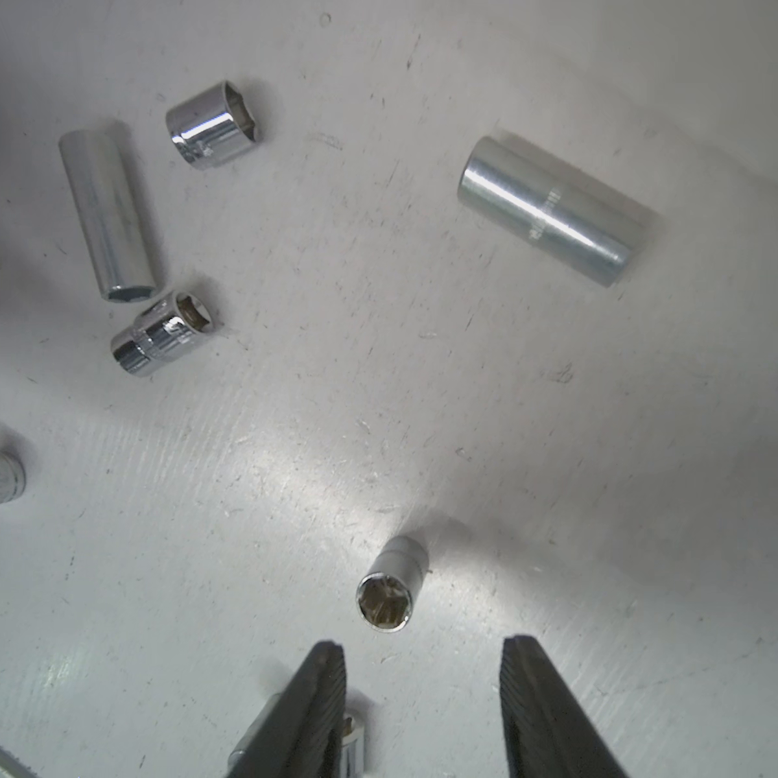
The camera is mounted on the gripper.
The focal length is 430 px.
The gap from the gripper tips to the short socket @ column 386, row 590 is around 3 centimeters.
